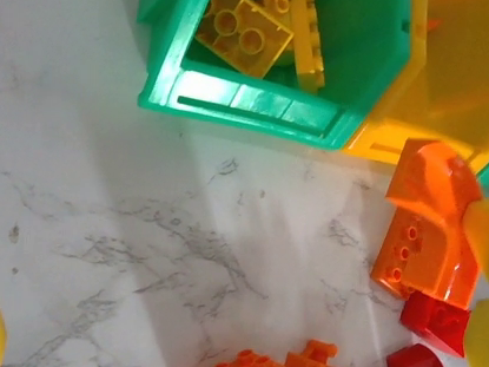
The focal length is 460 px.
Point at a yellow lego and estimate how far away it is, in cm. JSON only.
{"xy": [248, 37], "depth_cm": 23.9}
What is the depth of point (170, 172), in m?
0.25
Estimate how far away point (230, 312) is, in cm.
25.6
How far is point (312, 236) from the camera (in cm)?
29.1
